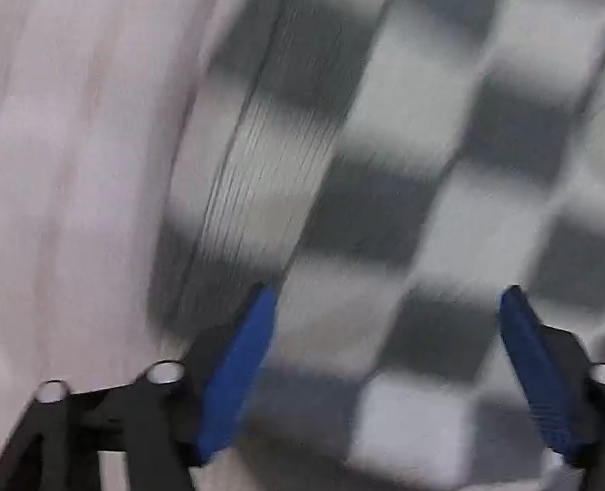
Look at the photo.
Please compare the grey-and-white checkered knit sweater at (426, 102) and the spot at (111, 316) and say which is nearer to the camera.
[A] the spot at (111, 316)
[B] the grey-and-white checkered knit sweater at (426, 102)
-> [B] the grey-and-white checkered knit sweater at (426, 102)
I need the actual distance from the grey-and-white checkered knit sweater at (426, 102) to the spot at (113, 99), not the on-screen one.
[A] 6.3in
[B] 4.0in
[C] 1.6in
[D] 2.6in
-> [A] 6.3in
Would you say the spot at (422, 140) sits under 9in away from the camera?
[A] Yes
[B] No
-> [A] Yes
